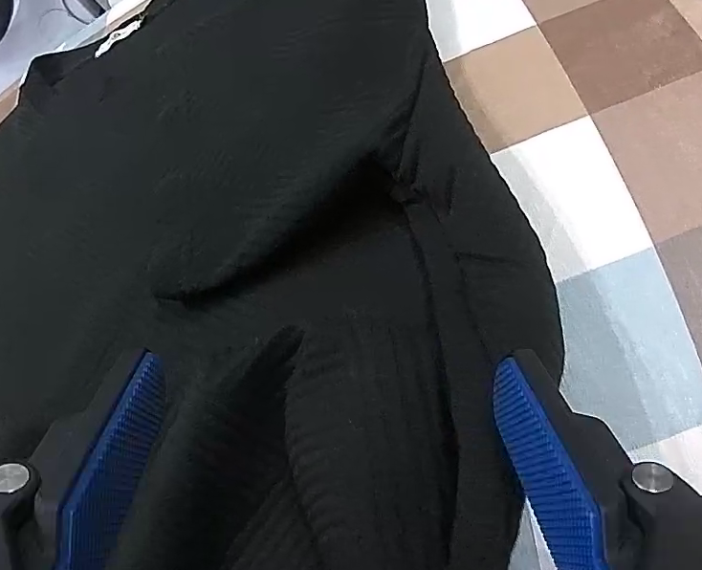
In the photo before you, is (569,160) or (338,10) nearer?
(569,160)

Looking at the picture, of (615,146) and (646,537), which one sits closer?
(646,537)

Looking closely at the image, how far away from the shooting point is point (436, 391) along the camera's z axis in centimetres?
17.6

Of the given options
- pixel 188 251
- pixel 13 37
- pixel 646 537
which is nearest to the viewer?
pixel 646 537

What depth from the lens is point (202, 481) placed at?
20.2cm

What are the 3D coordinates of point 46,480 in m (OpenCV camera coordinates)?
(-0.045, 0.031, 0.077)

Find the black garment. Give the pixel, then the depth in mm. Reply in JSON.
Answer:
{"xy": [227, 167], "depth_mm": 293}

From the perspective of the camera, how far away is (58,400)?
0.28 metres

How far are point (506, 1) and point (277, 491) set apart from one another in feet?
0.86

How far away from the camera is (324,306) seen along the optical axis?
22.7cm

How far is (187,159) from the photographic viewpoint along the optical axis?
12.42 inches

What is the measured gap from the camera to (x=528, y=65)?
0.25 m

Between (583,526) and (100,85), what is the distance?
0.47 meters

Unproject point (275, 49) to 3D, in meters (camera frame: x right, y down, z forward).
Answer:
(-0.045, -0.140, 0.328)

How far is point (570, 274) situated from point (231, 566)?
6.45 inches

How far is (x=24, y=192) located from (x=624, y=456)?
45.0cm

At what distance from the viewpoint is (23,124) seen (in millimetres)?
462

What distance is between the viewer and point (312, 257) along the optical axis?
0.25m
